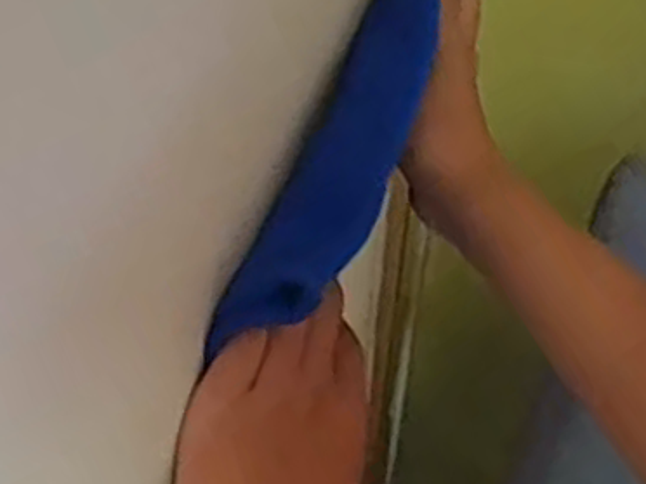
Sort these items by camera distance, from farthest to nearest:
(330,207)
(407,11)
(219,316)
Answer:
(407,11) > (330,207) > (219,316)

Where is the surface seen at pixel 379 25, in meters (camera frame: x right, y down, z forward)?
(0.028, -0.108, 0.520)

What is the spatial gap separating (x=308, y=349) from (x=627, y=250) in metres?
0.35

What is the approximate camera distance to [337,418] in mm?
418

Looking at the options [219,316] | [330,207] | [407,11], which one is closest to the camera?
[219,316]

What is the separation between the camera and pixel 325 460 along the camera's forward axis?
1.320ft

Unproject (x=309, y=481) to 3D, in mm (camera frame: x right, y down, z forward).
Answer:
(-5, 91, 397)

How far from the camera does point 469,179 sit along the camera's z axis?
1.566 ft

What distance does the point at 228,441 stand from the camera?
392 millimetres

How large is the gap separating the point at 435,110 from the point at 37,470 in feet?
1.23

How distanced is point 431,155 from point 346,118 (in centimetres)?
4.3

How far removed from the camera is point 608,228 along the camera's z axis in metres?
0.70

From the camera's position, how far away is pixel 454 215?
0.49 metres

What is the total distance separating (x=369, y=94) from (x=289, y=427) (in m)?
0.18

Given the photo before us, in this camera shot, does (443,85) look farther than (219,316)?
Yes

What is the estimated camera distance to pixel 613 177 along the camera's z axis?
0.72 meters

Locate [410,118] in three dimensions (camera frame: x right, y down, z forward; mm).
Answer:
(41, -58, 493)

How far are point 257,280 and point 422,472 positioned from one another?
0.95m

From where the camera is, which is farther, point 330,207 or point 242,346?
point 330,207

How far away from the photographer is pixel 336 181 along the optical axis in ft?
1.55

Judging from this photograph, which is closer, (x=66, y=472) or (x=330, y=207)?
(x=330, y=207)

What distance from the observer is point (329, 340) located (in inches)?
17.21
